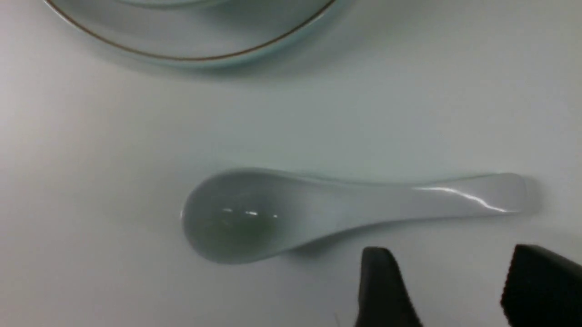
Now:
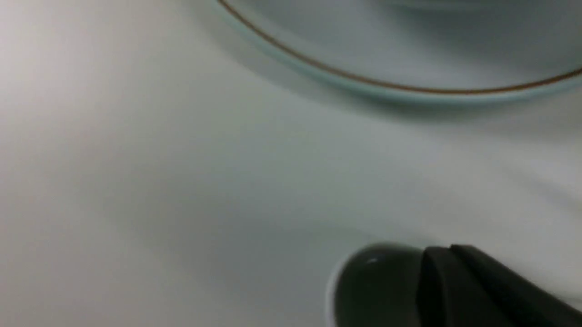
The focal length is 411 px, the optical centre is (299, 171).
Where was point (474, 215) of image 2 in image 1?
[289, 128]
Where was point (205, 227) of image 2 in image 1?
[118, 175]
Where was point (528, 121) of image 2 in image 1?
[312, 58]
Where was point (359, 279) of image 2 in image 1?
[225, 186]
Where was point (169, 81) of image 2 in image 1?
[71, 81]
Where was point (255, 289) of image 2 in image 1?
[160, 208]
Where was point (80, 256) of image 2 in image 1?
[41, 213]
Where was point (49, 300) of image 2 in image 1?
[28, 247]
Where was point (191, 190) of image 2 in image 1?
[103, 152]
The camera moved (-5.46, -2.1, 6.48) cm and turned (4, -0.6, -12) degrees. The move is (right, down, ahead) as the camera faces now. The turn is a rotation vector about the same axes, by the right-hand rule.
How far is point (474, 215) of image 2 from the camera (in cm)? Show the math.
Same point in image 1: (289, 128)
Lens distortion: small
Without the rotation = (289, 128) rotated by (-4, 0.6, 12) degrees = (299, 156)
Shift in x = 299 − 474 = -175 px
Pixels from centre = 299 − 299 = 0 px
Depth = (focal length × move right − pixels from centre × move ahead) ÷ shift = (411 × (-5.46) − 0 × 6.48) ÷ (-175) = (-2244.06 − 0) ÷ (-175) = -2244.06 ÷ (-175) = 12.8 cm
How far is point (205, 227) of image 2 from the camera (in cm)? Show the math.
Same point in image 1: (118, 175)
Lens distortion: small
Without the rotation = (118, 175) rotated by (-4, 0.6, 12) degrees = (123, 166)
Shift in x = 123 − 205 = -82 px
Pixels from centre = 123 − 299 = -176 px
Depth = (focal length × move right − pixels from centre × move ahead) ÷ shift = (411 × (-5.46) − (-176) × 6.48) ÷ (-82) = (-2244.06 − (-1140.48)) ÷ (-82) = -1103.58 ÷ (-82) = 13.5 cm
